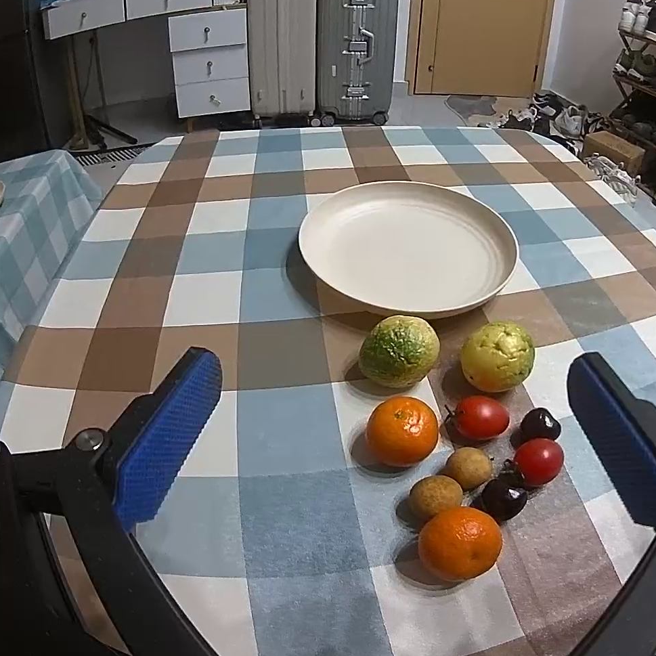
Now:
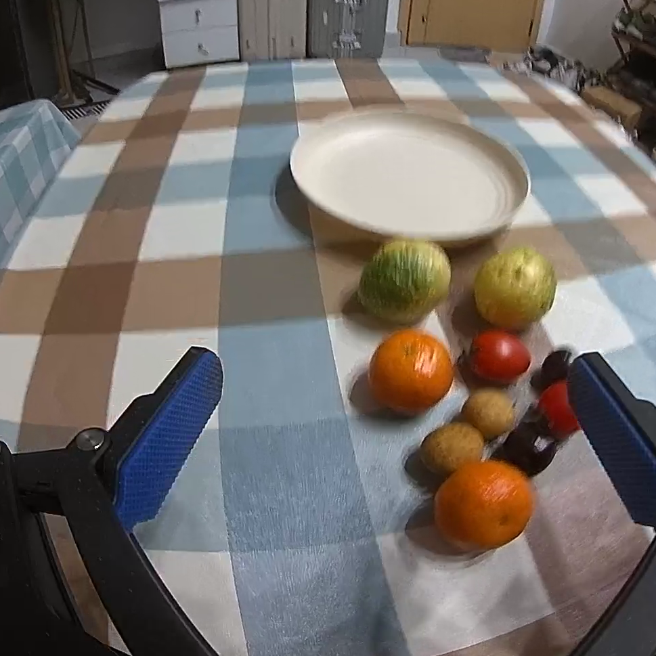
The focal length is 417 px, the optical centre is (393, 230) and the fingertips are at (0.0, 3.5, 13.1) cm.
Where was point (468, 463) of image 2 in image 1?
[447, 509]
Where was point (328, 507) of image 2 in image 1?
[331, 543]
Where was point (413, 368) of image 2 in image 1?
[403, 428]
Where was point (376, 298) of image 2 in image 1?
[373, 368]
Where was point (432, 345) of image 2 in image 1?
[420, 409]
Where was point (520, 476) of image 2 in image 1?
[491, 520]
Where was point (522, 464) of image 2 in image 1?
[495, 510]
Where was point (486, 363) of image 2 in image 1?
[468, 424]
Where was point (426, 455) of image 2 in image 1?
[413, 502]
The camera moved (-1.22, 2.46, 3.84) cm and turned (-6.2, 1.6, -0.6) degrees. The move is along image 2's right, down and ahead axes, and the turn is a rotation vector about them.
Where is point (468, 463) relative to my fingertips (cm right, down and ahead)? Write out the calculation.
Match in image 1: (447, 509)
Lens distortion: large, but it mostly cancels out here
Corrected for the turn = (447, 509) rotated by (6.2, -1.6, 0.6) degrees = (430, 448)
Disparity in x = 430 - 468 = -38 px
Pixels from centre = 430 - 393 = 37 px
Depth = (focal length × move right - pixels from centre × move ahead) / disparity = (417 × (-1.22) - 37 × 3.84) / (-38) = (-508.74 - 142.08) / (-38) = -650.82 / (-38) = 17.1 cm
Right of the camera ≈ 3.5 cm
Down from the camera ≈ 10.9 cm
Offset = (right, down, depth) - fingertips = (3.5, 10.9, 17.1) - (0.0, 3.5, 13.1) = (3.5, 7.4, 4.0) cm
Between the fingers? no
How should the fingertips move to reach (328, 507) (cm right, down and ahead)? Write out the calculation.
Match in image 1: (331, 543)
Lens distortion: too large to triangulate
Estimated depth ≈ 17.4 cm
Right of the camera ≈ -3.2 cm
Down from the camera ≈ 13.9 cm
Offset = (right, down, depth) - fingertips = (-3.2, 13.9, 17.4) - (0.0, 3.5, 13.1) = (-3.2, 10.4, 4.3) cm
Between the fingers? no
